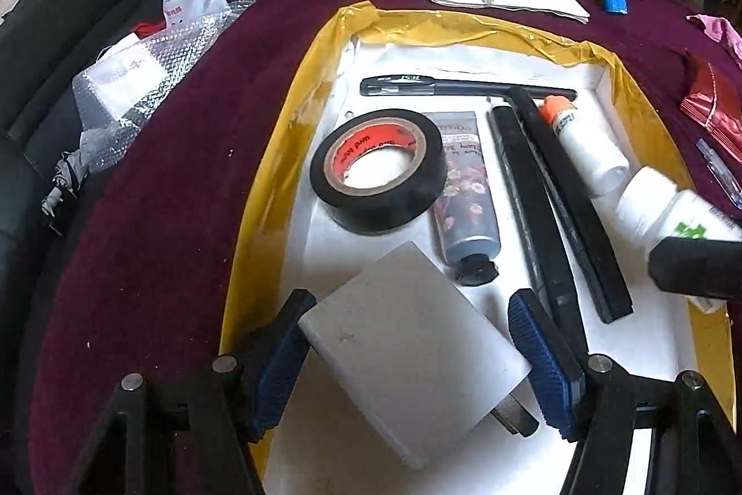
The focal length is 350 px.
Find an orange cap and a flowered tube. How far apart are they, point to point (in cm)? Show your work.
Orange cap: pixel (557, 108), depth ≈ 18.2 cm
Flowered tube: pixel (465, 196), depth ≈ 14.5 cm
Offset in the image plane ≈ 8.1 cm
Depth offset = 18.2 - 14.5 = 3.7 cm
Distance = sqrt(offset in the image plane^2 + depth offset^2) = sqrt(8.1^2 + 3.7^2) = 8.9 cm
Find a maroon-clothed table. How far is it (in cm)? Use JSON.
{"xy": [159, 200], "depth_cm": 15.6}
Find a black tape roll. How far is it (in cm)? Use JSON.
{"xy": [378, 166], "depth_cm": 16.9}
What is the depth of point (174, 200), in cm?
15.6
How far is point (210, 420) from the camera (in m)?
0.052
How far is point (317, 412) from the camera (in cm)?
10.9
